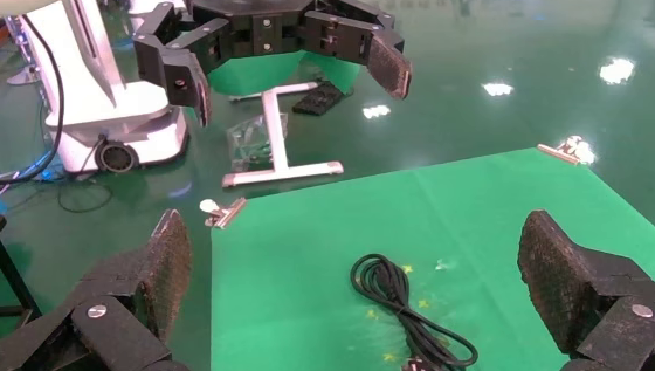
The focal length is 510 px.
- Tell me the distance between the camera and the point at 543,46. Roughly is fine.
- about 3.2 meters
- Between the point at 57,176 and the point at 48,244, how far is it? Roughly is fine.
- about 0.5 meters
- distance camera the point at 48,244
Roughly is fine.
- about 1.9 meters
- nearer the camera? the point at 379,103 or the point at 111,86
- the point at 111,86
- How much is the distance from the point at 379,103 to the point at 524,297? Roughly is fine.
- about 2.1 meters
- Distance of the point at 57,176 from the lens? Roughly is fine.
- about 2.3 meters
